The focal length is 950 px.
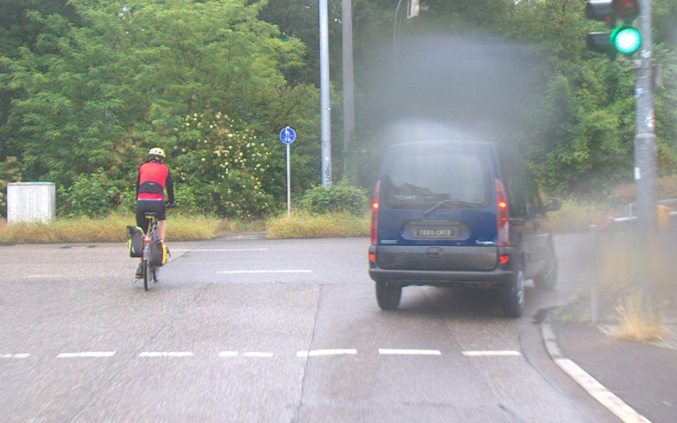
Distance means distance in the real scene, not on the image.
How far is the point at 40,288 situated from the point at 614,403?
8.80 meters

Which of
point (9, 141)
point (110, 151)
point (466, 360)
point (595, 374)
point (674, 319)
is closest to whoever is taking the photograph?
point (595, 374)

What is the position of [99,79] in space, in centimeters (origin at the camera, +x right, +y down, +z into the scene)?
(-768, -405, 3037)

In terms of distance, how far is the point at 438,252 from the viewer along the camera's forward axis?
9.78 m

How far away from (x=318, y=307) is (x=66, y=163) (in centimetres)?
2066

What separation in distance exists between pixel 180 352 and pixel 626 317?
12.8ft

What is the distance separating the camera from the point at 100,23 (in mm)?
29846

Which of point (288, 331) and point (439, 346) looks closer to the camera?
point (439, 346)

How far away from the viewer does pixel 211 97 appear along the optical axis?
3063cm

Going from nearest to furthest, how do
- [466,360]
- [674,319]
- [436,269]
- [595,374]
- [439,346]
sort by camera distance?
1. [595,374]
2. [466,360]
3. [439,346]
4. [674,319]
5. [436,269]

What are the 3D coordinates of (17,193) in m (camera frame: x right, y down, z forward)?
(-8.39, -0.45, 24.84)

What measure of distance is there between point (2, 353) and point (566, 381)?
470 cm

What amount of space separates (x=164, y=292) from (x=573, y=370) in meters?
6.38

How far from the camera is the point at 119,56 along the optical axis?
98.4 ft

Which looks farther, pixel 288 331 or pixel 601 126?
pixel 601 126

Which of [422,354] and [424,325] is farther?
[424,325]

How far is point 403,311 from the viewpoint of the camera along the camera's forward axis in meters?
10.3

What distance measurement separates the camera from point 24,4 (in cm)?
3440

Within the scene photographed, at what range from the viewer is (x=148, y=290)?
12.3 meters

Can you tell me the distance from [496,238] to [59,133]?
22.1 metres

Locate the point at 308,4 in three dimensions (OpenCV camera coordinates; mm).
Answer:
(-1970, -12756, 60832)

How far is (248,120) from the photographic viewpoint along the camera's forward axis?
31465 millimetres

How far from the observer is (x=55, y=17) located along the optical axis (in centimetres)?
3056
